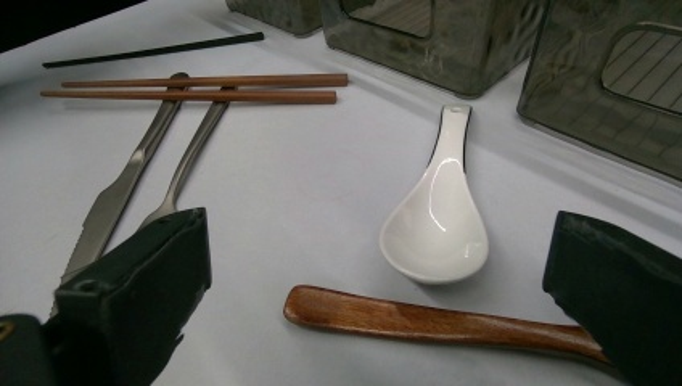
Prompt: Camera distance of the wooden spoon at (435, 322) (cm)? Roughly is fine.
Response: Estimated at 13 cm.

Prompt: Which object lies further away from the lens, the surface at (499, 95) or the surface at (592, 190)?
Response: The surface at (499, 95) is further.

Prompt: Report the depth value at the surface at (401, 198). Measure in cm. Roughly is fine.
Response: It's about 18 cm away.

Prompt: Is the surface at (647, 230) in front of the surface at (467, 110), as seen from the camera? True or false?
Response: true

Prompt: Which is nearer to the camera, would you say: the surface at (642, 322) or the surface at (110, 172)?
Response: The surface at (642, 322), I think.

